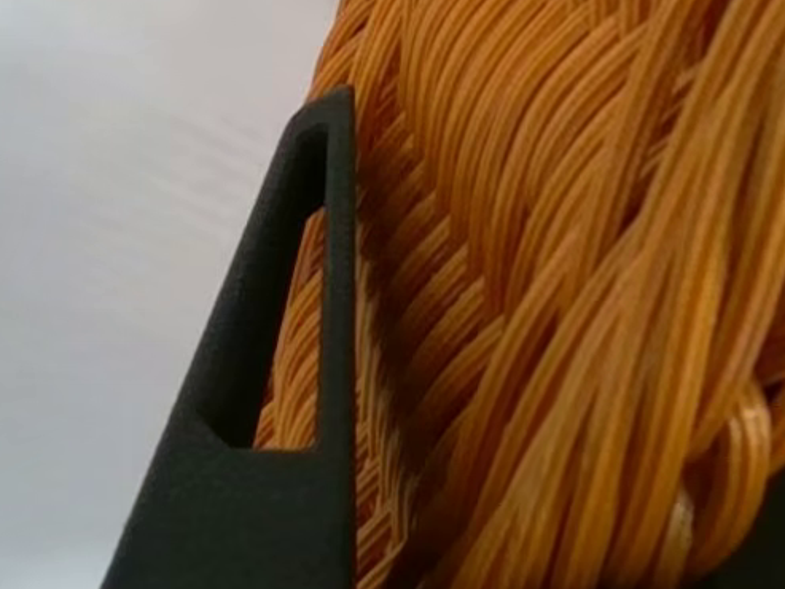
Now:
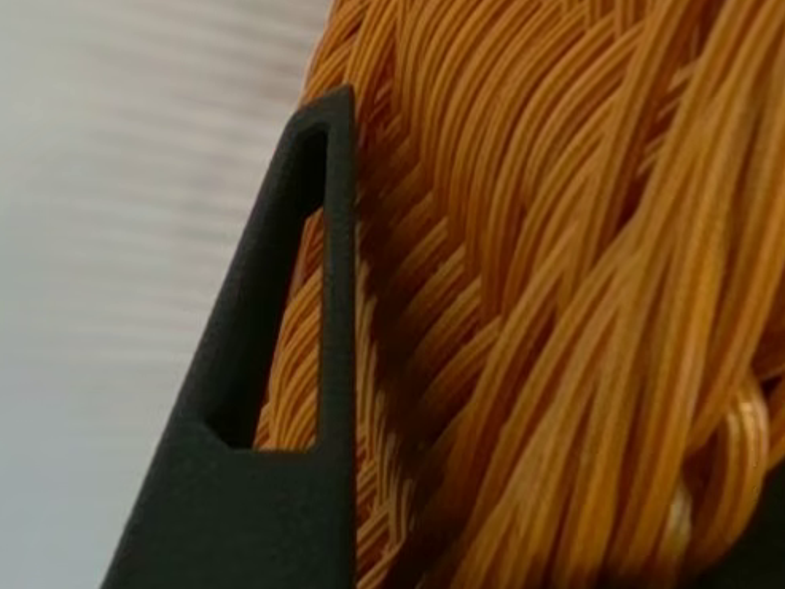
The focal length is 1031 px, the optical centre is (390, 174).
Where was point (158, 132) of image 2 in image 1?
hidden
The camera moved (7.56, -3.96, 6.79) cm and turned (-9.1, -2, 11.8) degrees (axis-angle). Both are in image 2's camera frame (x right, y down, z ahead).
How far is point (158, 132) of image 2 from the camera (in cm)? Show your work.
Match in image 1: hidden, so can't triangulate
Estimated depth ≈ 20.6 cm
